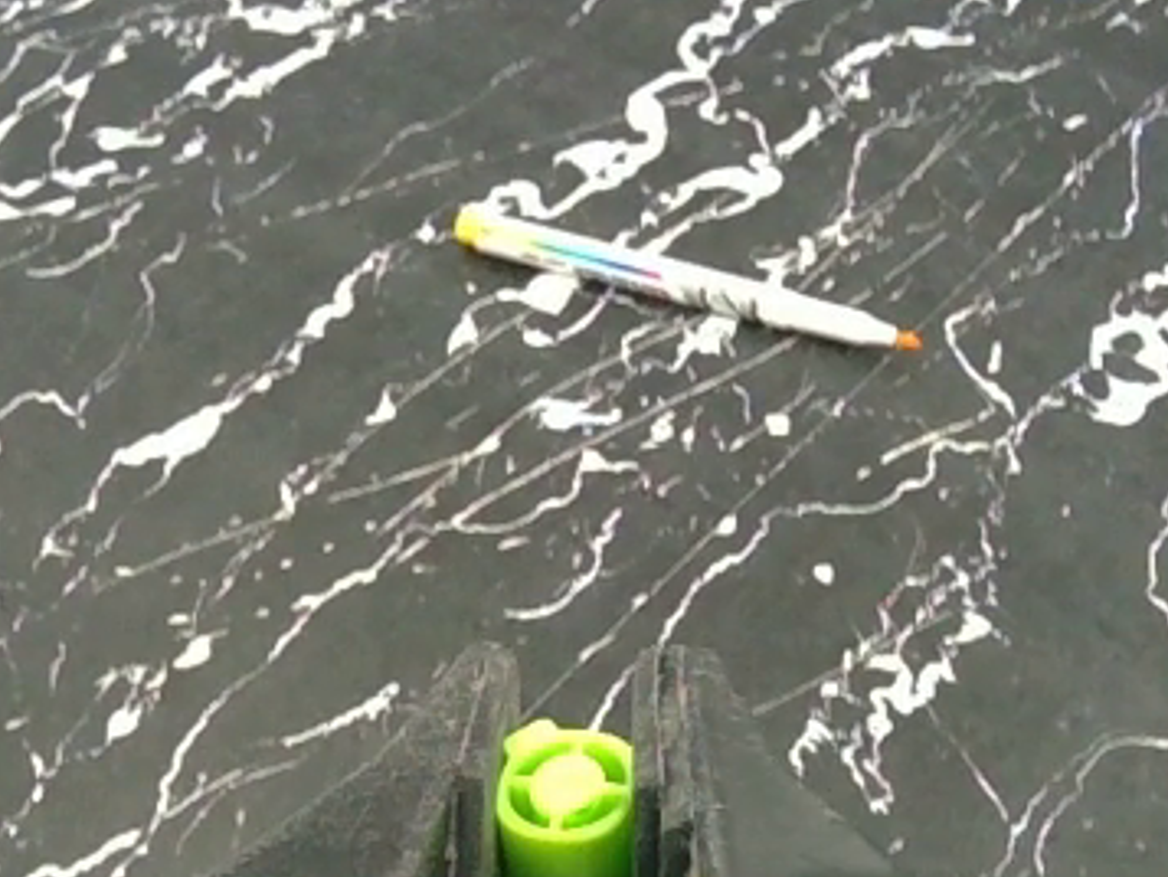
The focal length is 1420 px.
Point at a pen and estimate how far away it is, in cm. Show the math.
Location: (502, 237)
Opposite edges: (455, 224), (921, 343)
Span in pixels = √((921 − 455)² + (343 − 224)²) = 481 px
Real span ≈ 13.5 cm
Depth = focal length × real span ÷ span in pixels = 1420 × 13.5 ÷ 481 = 39.9 cm
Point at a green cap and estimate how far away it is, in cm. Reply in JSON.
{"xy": [570, 764], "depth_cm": 11.9}
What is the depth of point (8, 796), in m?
0.300
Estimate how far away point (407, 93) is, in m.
0.460
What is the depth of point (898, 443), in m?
0.362
